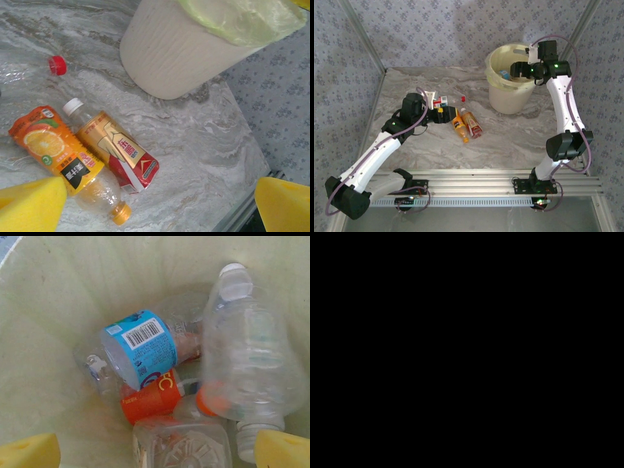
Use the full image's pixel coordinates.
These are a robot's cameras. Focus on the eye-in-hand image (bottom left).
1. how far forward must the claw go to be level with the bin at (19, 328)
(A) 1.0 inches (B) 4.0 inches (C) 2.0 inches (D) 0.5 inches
B
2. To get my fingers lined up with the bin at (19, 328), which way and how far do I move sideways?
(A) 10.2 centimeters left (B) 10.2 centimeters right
A
